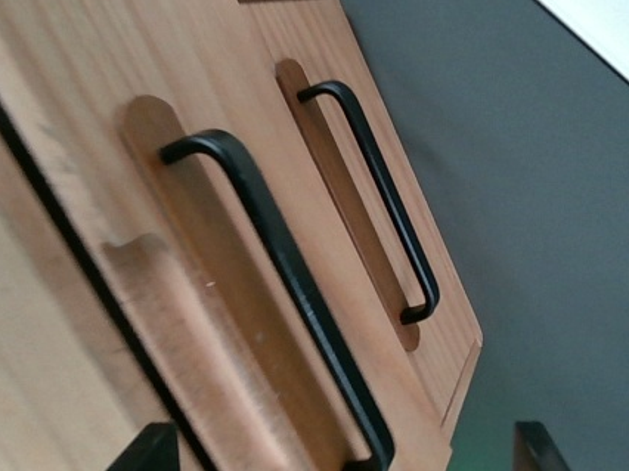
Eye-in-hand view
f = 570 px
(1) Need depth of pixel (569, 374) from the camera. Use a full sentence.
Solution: The distance between the camera and pixel (569, 374) comes out to 19.1 in.
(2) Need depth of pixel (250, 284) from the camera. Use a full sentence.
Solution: The distance between the camera and pixel (250, 284) comes out to 9.7 in.
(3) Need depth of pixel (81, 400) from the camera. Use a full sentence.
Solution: The distance between the camera and pixel (81, 400) comes out to 8.3 in.
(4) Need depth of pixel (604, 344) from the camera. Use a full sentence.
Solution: The distance between the camera and pixel (604, 344) comes out to 18.1 in.
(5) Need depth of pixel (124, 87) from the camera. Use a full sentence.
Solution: The distance between the camera and pixel (124, 87) comes out to 8.9 in.
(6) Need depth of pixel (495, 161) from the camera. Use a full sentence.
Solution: The distance between the camera and pixel (495, 161) comes out to 17.4 in.
